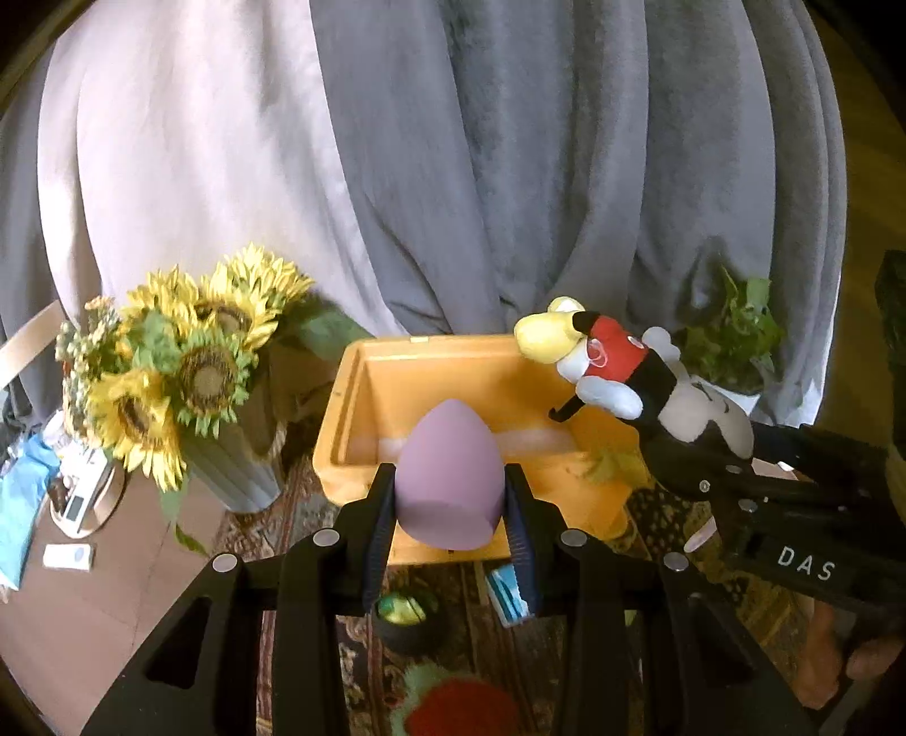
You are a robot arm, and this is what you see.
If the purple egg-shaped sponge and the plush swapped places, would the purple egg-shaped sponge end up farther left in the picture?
no
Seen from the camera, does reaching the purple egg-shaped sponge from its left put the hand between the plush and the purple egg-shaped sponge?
no
